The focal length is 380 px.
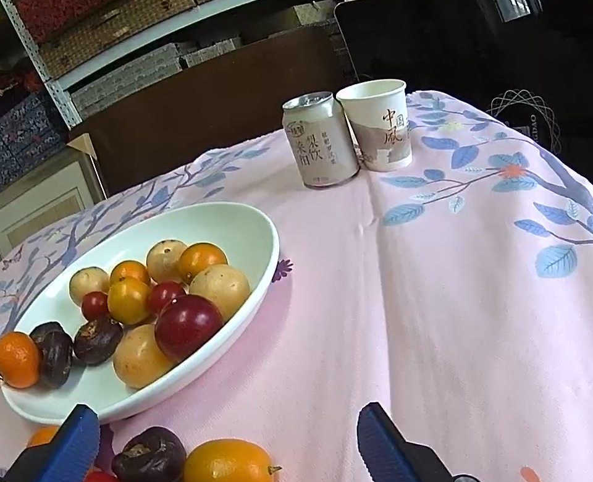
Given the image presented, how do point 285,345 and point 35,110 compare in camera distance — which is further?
point 35,110

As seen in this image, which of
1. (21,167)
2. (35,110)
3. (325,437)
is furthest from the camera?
(21,167)

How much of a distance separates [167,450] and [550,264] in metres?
0.248

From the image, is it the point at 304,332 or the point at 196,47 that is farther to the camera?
the point at 196,47

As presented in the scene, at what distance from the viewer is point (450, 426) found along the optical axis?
0.149 meters

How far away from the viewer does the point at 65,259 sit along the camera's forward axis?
452 mm

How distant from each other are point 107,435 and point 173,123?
106.7cm

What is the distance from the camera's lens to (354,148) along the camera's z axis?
1.283 feet

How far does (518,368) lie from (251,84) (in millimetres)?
1073

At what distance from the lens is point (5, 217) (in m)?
1.147

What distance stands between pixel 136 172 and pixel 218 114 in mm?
331

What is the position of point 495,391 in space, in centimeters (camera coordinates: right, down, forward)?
(9.8, 6.5, 15.4)

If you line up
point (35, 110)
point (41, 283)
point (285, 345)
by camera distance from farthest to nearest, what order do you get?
point (35, 110), point (41, 283), point (285, 345)

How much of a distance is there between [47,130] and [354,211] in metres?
1.317

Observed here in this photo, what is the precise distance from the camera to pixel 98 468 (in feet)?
0.572

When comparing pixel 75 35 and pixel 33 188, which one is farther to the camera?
pixel 33 188

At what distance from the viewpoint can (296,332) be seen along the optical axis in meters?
0.234

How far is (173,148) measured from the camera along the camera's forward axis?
3.714 feet

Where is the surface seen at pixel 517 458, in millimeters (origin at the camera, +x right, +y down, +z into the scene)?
(101, 85, 124)

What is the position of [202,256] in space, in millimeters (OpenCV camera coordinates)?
(-68, 10, 271)

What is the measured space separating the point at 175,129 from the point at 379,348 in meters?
1.079

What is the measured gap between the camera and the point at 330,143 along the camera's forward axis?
1.216 feet

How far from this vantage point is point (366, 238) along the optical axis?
296 millimetres
